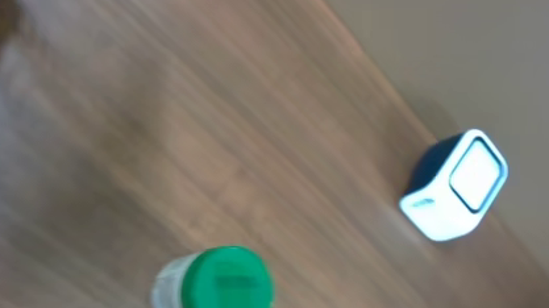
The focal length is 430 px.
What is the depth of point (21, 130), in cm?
32.4
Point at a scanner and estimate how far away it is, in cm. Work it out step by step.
Position in the image: (456, 184)
Opposite edges: (415, 225), (494, 146)
Apparent size = √((494 - 415)² + (225 - 146)²) = 112 px
Physical size ≈ 14.1 cm
Distance = focal length × physical size / apparent size = 430 × 14.1 / 112 = 54.1 cm
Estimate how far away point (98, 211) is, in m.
0.342
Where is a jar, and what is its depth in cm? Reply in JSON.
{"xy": [220, 292], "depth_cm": 29.3}
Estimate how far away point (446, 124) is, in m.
0.617
